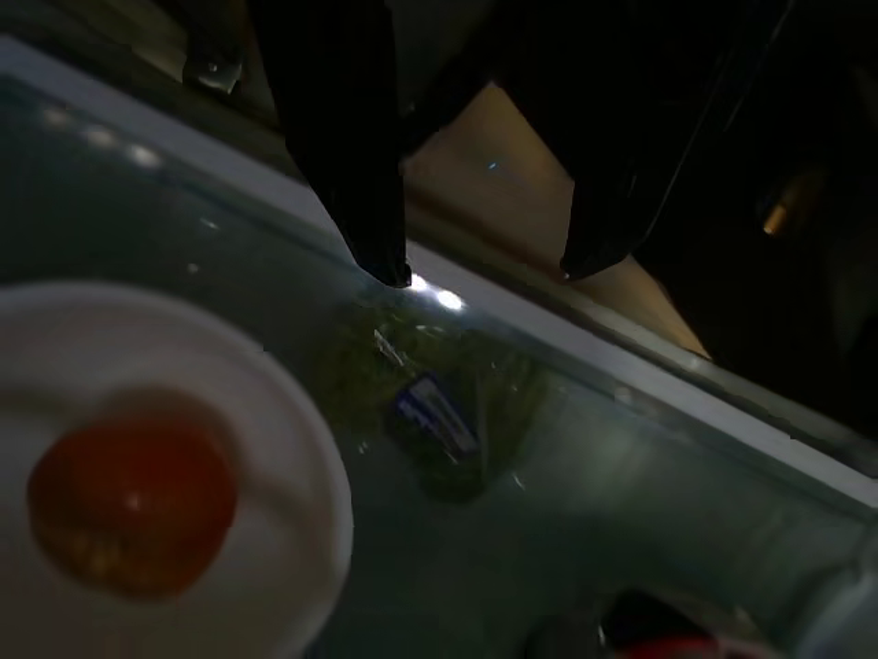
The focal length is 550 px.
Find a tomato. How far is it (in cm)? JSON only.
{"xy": [135, 472], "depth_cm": 19.6}
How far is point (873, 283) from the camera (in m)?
0.530
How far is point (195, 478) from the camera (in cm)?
20.7
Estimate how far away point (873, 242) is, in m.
0.518
